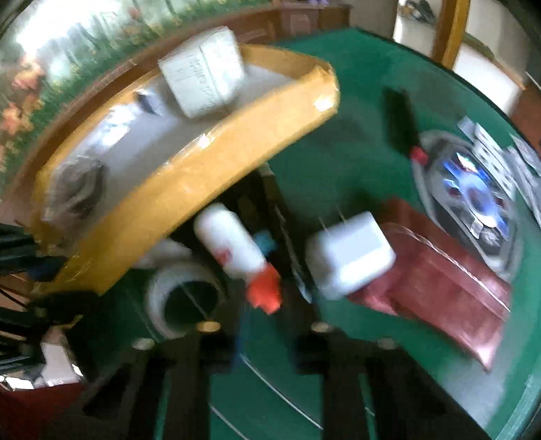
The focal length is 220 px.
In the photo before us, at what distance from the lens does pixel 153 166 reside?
0.17m

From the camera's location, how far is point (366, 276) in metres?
0.10

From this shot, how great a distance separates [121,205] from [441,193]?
25.6cm

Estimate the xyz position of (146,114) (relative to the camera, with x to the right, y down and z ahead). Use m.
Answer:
(-0.154, -0.134, 0.216)

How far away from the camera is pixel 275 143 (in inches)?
5.81

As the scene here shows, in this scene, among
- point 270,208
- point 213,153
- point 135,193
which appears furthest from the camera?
point 270,208

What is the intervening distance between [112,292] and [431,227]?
269 mm

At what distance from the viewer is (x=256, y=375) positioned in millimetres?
117

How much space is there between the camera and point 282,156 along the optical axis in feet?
0.64

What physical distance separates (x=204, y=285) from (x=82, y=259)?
0.292ft

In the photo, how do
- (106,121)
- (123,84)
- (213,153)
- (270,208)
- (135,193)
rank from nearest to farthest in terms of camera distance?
(135,193) < (213,153) < (270,208) < (106,121) < (123,84)

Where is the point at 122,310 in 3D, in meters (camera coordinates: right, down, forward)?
(-0.127, 0.076, 0.143)

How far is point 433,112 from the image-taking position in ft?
0.71

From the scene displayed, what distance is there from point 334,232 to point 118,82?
955 mm

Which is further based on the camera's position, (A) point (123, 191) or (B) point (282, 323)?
(A) point (123, 191)

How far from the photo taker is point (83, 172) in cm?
16.0

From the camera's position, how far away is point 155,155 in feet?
0.56

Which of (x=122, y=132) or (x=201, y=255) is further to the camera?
(x=122, y=132)

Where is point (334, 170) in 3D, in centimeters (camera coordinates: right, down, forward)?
(5.6, -4.4, 18.2)

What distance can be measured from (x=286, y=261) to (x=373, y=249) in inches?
2.26

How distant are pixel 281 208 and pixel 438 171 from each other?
0.574 feet

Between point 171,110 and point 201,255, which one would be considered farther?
point 171,110

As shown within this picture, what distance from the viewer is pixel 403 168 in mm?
177
